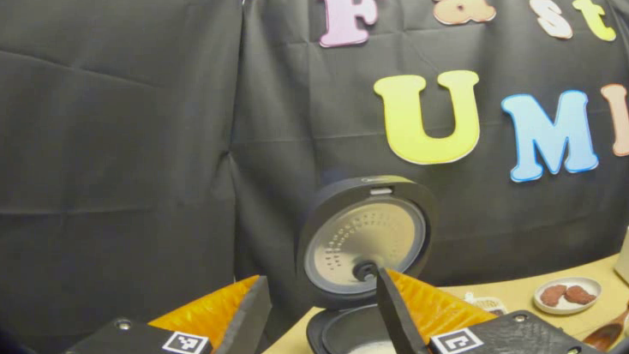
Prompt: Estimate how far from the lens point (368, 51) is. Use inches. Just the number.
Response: 37.2

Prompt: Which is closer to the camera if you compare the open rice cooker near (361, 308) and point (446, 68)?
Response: open rice cooker near (361, 308)

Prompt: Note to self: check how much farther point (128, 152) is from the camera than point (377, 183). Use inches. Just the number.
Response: 11.4

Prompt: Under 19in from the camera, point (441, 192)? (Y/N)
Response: N

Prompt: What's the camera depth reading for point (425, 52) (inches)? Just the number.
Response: 34.2

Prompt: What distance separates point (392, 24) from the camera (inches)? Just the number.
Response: 36.2

